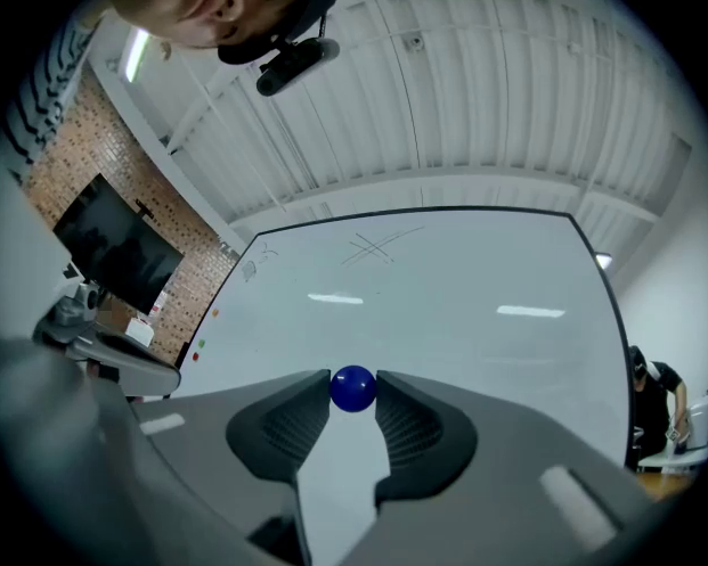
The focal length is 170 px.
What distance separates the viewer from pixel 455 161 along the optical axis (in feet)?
3.91

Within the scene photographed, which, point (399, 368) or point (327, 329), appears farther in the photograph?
point (327, 329)

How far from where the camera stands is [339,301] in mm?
369

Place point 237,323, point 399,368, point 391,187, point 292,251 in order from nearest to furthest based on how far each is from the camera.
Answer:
point 399,368, point 237,323, point 292,251, point 391,187

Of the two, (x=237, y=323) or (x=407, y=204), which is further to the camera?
(x=407, y=204)

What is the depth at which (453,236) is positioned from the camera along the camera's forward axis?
36.8 centimetres

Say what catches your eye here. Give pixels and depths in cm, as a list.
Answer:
- whiteboard (479, 290): 27.6 cm
- round blue magnet (354, 387): 9.8 cm

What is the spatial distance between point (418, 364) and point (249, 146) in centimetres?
224.1

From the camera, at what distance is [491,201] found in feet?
4.39

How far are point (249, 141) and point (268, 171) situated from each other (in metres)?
0.38

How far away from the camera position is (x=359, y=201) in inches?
67.65

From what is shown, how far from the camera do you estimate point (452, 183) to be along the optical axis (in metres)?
1.23

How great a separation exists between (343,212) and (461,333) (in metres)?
1.86

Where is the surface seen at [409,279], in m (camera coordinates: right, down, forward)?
(0.114, -0.007, 0.342)

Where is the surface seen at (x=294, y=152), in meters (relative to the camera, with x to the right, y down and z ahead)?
(-0.577, -1.275, 1.392)

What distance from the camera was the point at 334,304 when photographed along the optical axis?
36.7cm

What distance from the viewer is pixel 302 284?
0.44 meters

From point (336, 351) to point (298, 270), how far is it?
0.27m
